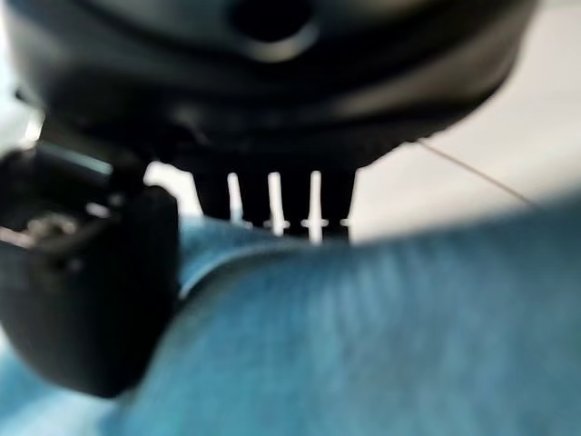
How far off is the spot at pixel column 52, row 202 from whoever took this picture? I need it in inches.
Estimated at 2.4 inches.
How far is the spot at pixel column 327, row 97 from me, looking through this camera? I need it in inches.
It's about 2.1 inches away.
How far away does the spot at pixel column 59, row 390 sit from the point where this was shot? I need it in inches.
3.3 inches from the camera.
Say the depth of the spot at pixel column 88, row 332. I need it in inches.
Estimated at 2.5 inches.
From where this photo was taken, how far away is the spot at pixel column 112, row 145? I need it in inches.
About 2.3 inches from the camera.
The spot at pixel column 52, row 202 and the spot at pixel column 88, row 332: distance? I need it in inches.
They're about 1.2 inches apart.
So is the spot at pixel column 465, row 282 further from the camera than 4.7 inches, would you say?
No.
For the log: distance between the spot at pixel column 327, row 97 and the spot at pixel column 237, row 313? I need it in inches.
Estimated: 2.0 inches.
